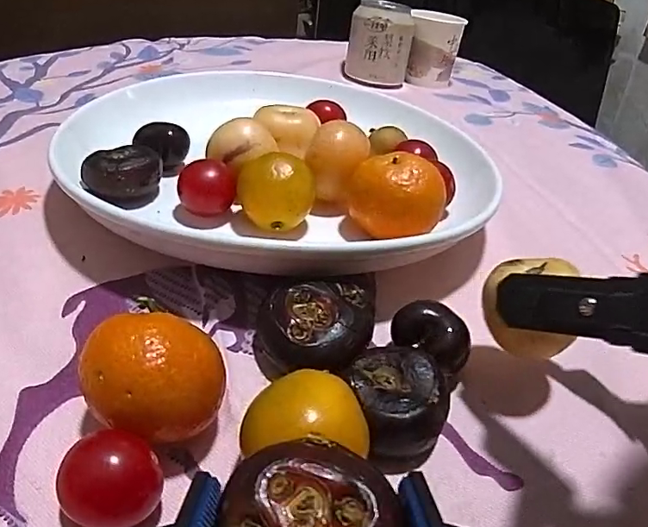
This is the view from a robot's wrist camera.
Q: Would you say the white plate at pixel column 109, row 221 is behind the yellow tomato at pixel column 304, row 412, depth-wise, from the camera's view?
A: Yes
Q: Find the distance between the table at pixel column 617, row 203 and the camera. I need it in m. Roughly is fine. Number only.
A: 0.38
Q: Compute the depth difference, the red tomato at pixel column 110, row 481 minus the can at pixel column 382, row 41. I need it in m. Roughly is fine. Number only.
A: -0.39
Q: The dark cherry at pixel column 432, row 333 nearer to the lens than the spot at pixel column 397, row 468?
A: No
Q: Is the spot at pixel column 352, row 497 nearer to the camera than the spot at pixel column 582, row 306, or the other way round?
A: spot at pixel column 352, row 497
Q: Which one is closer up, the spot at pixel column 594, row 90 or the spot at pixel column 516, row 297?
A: spot at pixel column 516, row 297
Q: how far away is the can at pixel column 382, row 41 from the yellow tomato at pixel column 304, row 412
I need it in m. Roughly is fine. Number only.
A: 0.47
